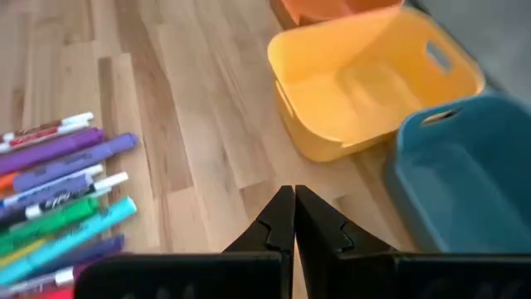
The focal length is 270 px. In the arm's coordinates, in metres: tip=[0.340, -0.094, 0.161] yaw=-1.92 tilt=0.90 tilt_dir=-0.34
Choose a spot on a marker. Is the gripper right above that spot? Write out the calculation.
Marker: at (93, 154)
Spot straight below the gripper: (282, 263)
Error right in the picture: about -0.203 m
Error up in the picture: about 0.105 m
Picture right, in the arm's axes = (cos(yaw), sin(yaw)) = (cos(-1.92), sin(-1.92)) = (-0.342, -0.940)
Picture up, in the arm's axes = (-sin(yaw), cos(yaw)) = (0.940, -0.342)
Move = error right * picture right + error up * picture up = -0.203 * (-0.342, -0.940) + 0.105 * (0.940, -0.342) = (0.168, 0.155) m
New position = tip + move = (0.340, -0.094) + (0.168, 0.155) = (0.508, 0.061) m
Distance to move = sqrt(0.168^2 + 0.155^2) = 0.229 m
Lined up (within 0.02 m)? 0.229 >= 0.02, so no
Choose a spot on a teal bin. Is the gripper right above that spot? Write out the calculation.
Teal bin: at (458, 178)
Spot straight below the gripper: (282, 263)
Error right in the picture: about 0.201 m
Error up in the picture: about 0.090 m
Picture right, in the arm's axes = (cos(yaw), sin(yaw)) = (cos(-1.92), sin(-1.92)) = (-0.342, -0.940)
Picture up, in the arm's axes = (-sin(yaw), cos(yaw)) = (0.940, -0.342)
Move = error right * picture right + error up * picture up = 0.201 * (-0.342, -0.940) + 0.090 * (0.940, -0.342) = (0.016, -0.220) m
New position = tip + move = (0.340, -0.094) + (0.016, -0.220) = (0.356, -0.314) m
Distance to move = sqrt(0.016^2 + (-0.220)^2) = 0.221 m
Lined up (within 0.02 m)? 0.221 >= 0.02, so no
